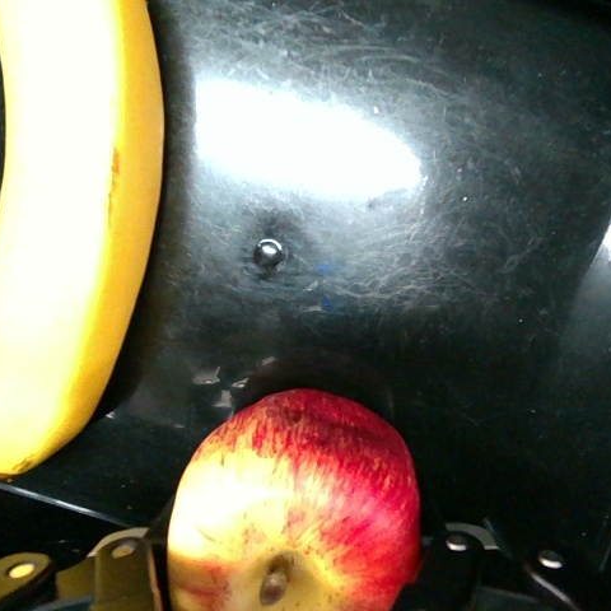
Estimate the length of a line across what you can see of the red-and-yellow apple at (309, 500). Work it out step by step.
Real span ≈ 6.0 cm
Endpoints: (176, 500), (419, 500)
Span in the image = 419 - 176 = 243 px
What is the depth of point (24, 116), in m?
0.124
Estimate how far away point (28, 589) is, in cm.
9.9
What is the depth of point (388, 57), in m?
0.158
